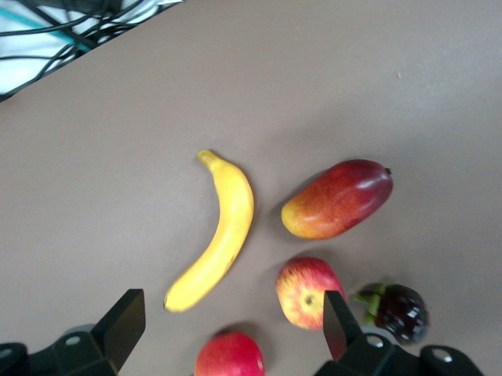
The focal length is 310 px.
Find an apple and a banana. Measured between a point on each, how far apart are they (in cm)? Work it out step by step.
Apple: at (307, 291), depth ≈ 30.3 cm
Banana: at (219, 232), depth ≈ 33.8 cm
Gap in the image plane ≈ 10.7 cm
Depth gap = 33.8 - 30.3 = 3.5 cm
Distance = √(gap in the image plane² + depth gap²) = √(10.7² + 3.5²) = 11.3 cm
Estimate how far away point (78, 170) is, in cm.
37.2
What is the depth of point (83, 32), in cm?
35.9
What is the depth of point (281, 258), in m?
0.37
